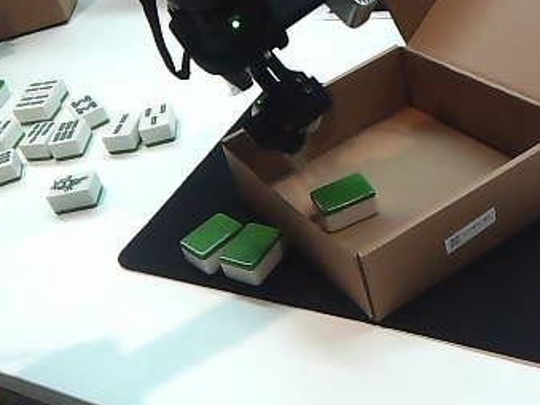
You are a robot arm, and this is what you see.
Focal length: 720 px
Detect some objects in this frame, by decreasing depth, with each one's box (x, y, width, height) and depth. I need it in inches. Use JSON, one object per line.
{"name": "white mahjong tile", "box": [70, 94, 40, 35], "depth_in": 31.7}
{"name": "white mahjong tile", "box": [19, 121, 37, 40], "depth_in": 30.3}
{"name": "white mahjong tile", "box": [48, 118, 44, 41], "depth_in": 29.7}
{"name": "white mahjong tile", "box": [102, 113, 38, 42], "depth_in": 29.0}
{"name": "white mahjong tile", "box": [139, 104, 38, 43], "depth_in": 28.8}
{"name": "white mahjong tile", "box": [46, 172, 58, 42], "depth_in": 26.5}
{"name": "green mahjong tile", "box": [180, 214, 62, 46], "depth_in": 22.2}

